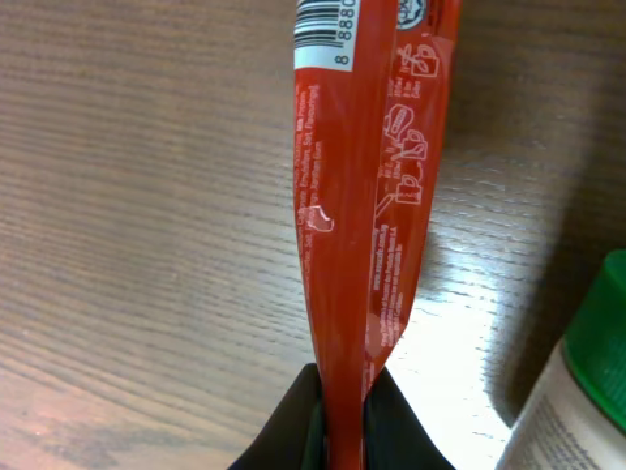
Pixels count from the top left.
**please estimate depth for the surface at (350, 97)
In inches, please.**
approx. 2.9 inches

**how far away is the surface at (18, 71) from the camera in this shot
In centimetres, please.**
approx. 15.0 centimetres

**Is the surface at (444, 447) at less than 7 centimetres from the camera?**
no

